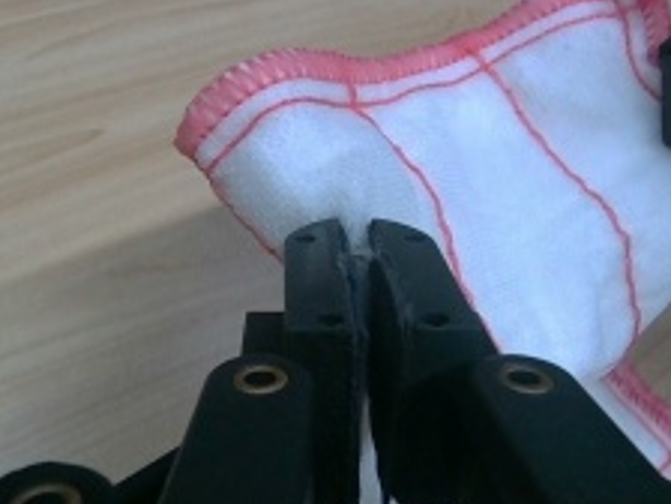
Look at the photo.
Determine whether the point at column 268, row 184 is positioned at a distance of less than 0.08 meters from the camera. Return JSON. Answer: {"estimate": false}
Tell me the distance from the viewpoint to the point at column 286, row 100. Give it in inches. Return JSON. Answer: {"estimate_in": 4.0}
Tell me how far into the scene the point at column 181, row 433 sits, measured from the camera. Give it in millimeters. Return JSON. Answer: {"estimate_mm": 175}
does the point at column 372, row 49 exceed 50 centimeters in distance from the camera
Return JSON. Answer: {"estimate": false}
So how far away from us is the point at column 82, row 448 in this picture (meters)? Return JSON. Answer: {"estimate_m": 0.166}
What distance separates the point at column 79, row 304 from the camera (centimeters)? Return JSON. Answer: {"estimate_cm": 18.9}
